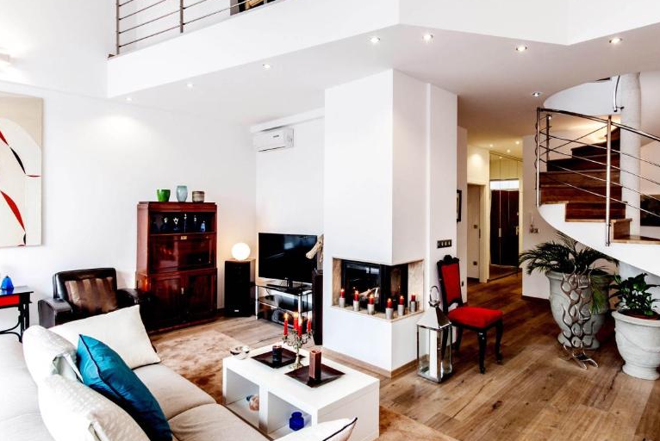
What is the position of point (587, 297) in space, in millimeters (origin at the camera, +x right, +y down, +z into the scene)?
(2723, 811, 3853)

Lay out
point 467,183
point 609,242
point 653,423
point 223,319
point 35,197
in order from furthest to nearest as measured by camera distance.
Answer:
point 467,183 > point 223,319 > point 35,197 > point 609,242 > point 653,423

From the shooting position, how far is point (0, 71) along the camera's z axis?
14.0 ft

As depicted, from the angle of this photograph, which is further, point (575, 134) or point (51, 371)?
point (575, 134)

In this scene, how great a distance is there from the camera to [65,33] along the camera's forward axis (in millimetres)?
4642

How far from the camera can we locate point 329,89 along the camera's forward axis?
13.7 feet

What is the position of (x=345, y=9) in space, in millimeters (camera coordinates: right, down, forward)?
(127, -1597, 2901)

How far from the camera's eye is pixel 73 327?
8.95 feet

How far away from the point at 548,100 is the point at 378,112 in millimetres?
2520

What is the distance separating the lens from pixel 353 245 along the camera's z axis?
3950mm

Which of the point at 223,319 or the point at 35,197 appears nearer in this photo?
the point at 35,197

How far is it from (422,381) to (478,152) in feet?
17.9

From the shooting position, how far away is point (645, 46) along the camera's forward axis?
2898 mm

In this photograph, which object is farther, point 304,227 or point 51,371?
point 304,227

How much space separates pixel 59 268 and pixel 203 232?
5.13 ft

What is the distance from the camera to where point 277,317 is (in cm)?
527

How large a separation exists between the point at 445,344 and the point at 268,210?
355 cm

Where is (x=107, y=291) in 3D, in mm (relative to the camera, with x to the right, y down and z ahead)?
(-2486, 796, 4660)

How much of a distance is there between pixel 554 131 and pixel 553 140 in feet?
0.72

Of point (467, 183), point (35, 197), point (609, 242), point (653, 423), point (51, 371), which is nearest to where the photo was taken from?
point (51, 371)

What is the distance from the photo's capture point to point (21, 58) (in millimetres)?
4392

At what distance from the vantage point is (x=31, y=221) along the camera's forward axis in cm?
449

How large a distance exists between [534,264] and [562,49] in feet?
7.65
